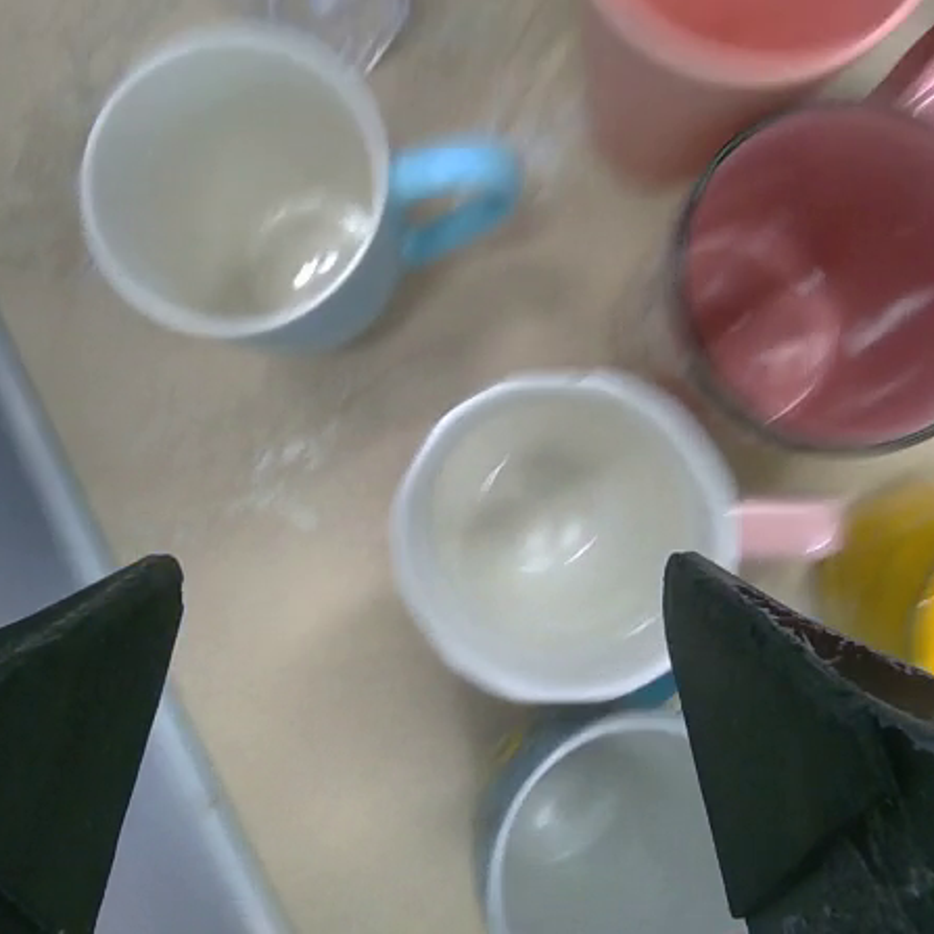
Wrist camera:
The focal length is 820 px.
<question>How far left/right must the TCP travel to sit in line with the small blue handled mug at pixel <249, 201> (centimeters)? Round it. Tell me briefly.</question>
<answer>7 centimetres left or so.</answer>
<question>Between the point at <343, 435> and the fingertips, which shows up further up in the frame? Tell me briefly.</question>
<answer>In the frame, the point at <343, 435> appears further up.</answer>
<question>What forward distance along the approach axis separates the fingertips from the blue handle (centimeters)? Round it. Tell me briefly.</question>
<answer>About 12 centimetres, forward only.</answer>
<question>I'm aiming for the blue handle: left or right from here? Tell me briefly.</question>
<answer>The answer is right.</answer>
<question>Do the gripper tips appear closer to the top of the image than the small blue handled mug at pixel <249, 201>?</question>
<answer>No.</answer>
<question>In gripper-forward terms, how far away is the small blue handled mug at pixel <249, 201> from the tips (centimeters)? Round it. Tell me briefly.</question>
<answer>Roughly 19 centimetres.</answer>
